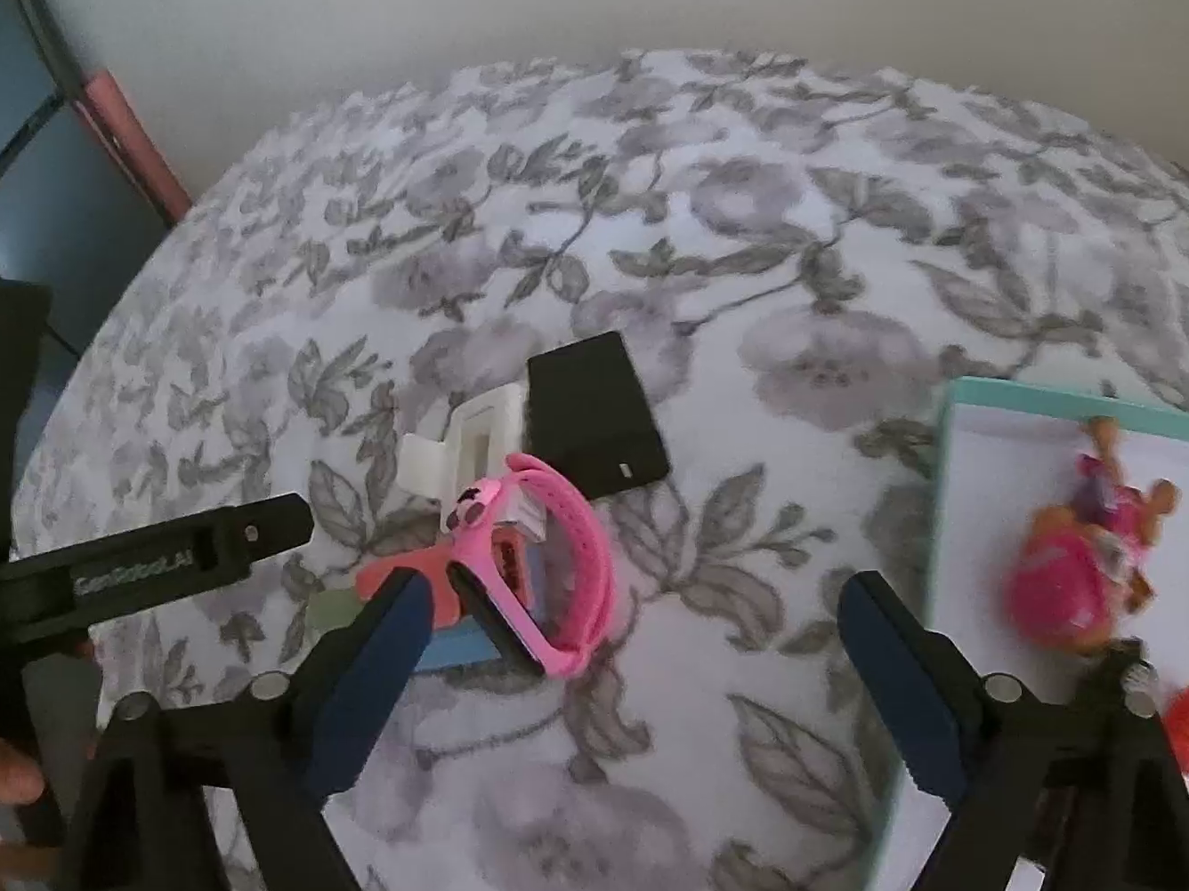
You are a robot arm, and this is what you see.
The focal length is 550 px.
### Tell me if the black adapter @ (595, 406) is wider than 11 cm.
no

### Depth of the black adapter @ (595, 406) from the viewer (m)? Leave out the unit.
0.181

